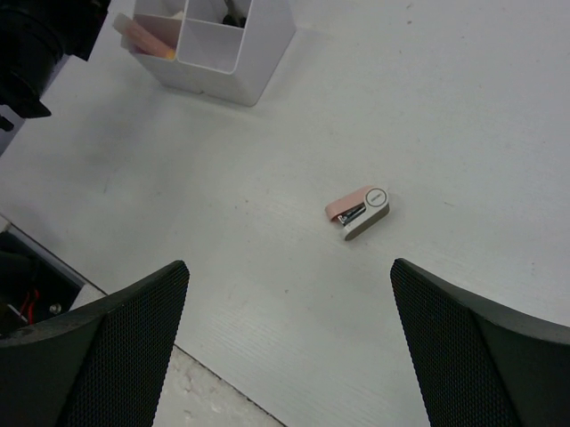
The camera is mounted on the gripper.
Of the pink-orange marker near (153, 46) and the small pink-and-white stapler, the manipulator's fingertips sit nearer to the small pink-and-white stapler.
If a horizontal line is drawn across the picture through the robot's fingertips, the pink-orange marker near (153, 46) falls above it.
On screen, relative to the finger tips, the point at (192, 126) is higher.
